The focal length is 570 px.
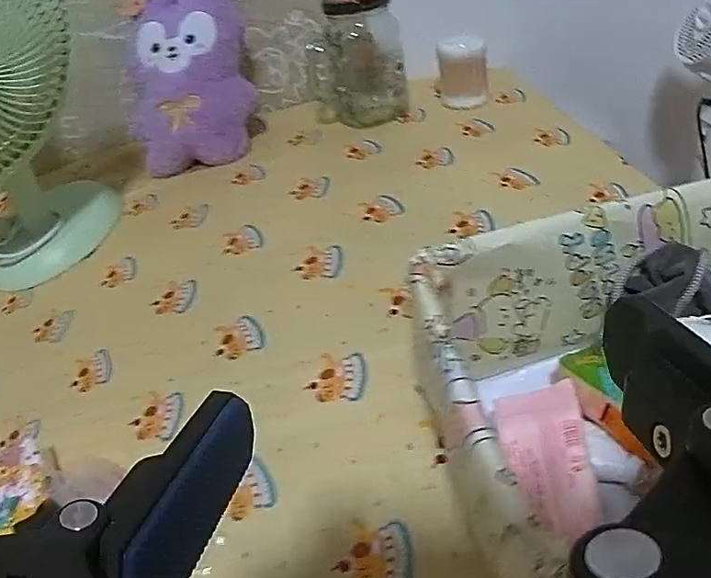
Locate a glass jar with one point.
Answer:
[363, 57]

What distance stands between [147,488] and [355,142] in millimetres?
511

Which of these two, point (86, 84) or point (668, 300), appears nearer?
point (668, 300)

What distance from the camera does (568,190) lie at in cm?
43.3

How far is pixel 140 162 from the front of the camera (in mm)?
630

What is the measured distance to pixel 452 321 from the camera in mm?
261

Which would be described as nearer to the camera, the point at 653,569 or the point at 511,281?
the point at 653,569

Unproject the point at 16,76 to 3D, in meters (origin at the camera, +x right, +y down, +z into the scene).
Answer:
(-0.277, -0.153, 0.365)

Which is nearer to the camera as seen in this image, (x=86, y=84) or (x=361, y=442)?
(x=361, y=442)

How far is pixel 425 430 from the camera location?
0.291 m

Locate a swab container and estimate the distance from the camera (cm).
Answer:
[465, 71], 56.8 cm

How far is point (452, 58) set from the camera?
0.562 meters

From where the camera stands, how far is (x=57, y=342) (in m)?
0.406

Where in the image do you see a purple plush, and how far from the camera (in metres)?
(192,63), 0.532 metres

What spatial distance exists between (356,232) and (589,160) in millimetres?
219

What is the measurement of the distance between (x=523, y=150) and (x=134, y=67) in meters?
0.419

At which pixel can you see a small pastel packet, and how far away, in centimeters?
(15, 477), 28.1 centimeters

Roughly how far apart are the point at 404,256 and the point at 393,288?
3.4 cm

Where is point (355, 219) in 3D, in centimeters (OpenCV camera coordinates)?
(-0.1, -5.6, 45.8)

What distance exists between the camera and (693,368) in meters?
0.076

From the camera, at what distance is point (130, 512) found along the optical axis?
3.32 inches
